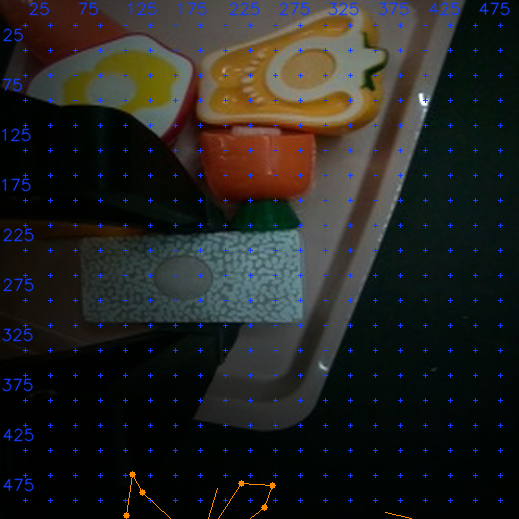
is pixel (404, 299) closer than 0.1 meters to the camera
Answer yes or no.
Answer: No.
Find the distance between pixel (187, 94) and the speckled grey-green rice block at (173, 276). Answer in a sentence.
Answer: Measured in 3D, the distance from pixel (187, 94) to the speckled grey-green rice block at (173, 276) is 0.080 meters.
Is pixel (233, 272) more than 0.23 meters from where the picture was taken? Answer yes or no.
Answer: No.
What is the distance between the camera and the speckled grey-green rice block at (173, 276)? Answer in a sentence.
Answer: The z-distance from the camera to the speckled grey-green rice block at (173, 276) is 0.128 meters.
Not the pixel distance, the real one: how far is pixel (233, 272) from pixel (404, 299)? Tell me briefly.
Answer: The estimated distance from pixel (404, 299) to pixel (233, 272) is 0.063 meters.
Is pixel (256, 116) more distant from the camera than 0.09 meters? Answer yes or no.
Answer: Yes.
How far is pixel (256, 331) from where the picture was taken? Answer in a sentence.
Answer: Judging by eye, pixel (256, 331) is 0.151 meters from the camera.
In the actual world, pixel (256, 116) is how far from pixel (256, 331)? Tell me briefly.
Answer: Pixel (256, 116) and pixel (256, 331) are 0.095 meters apart.
